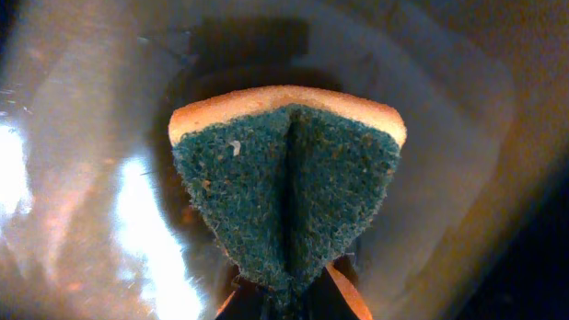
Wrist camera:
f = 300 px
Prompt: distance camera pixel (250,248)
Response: 68 mm

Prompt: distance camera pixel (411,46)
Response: 89 mm

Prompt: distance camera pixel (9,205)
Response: 89 mm

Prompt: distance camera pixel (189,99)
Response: 86 mm

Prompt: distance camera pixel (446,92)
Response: 94 mm

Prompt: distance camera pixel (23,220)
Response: 91 mm

